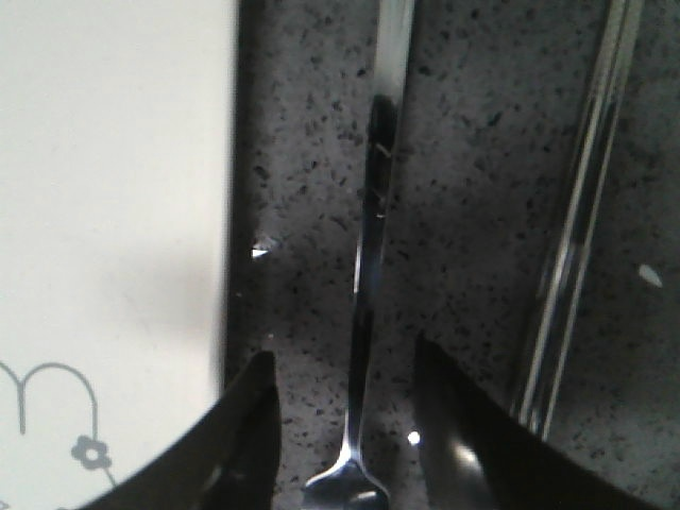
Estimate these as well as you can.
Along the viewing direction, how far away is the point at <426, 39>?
I'd say 13.1 centimetres.
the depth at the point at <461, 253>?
It's roughly 14.0 centimetres from the lens.
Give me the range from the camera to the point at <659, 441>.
The depth is 14.7 centimetres.
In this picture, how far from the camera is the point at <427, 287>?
14.2 centimetres.
